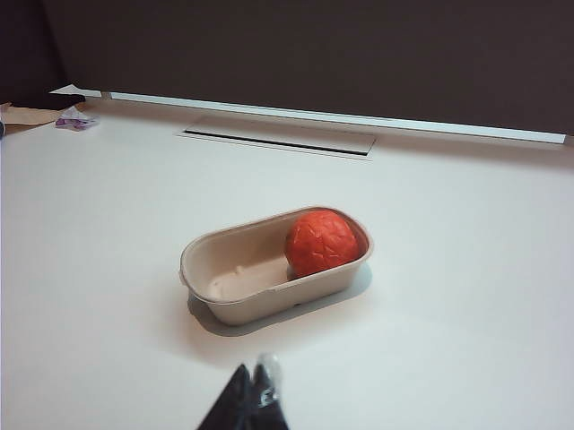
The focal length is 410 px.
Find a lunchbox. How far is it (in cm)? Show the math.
Position in the image: (236, 269)
Endpoints: (190, 290), (366, 231)
Apparent size = √((366 − 190)² + (290 − 231)²) = 186 px
Actual size ≈ 18.7 cm
Depth = focal length × actual size ÷ apparent size = 410 × 18.7 ÷ 186 = 41.2 cm
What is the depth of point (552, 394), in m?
0.320
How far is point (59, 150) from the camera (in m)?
0.763
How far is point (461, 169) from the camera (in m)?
0.639
